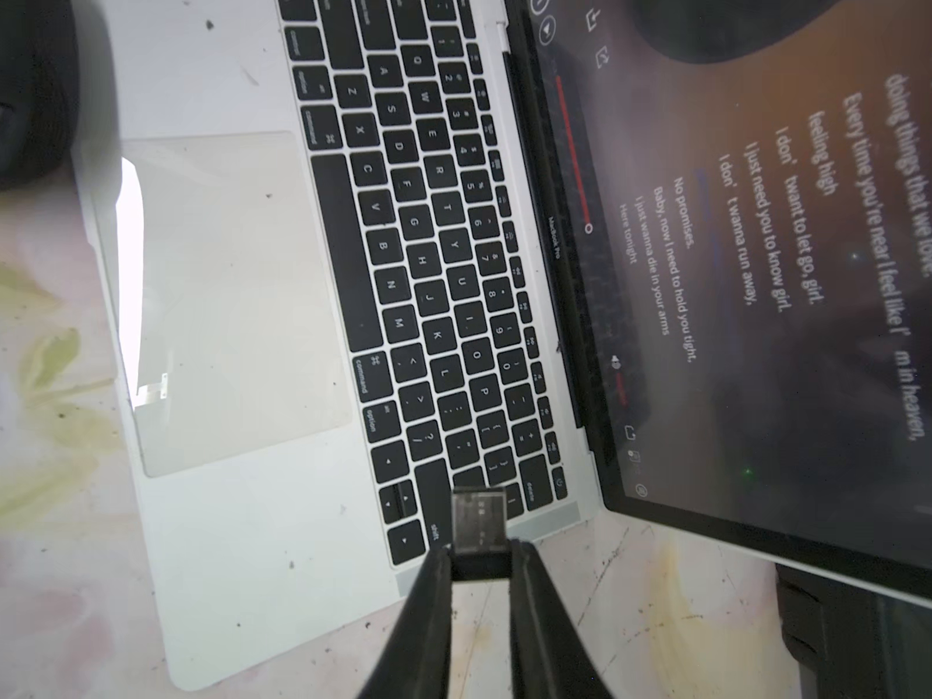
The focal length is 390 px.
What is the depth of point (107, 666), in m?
0.162
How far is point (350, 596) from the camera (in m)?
0.189
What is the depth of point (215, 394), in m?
0.178
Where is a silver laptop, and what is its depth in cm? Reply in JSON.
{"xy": [433, 216], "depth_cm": 21.4}
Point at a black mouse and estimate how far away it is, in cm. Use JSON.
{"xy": [22, 76], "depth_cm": 14.7}
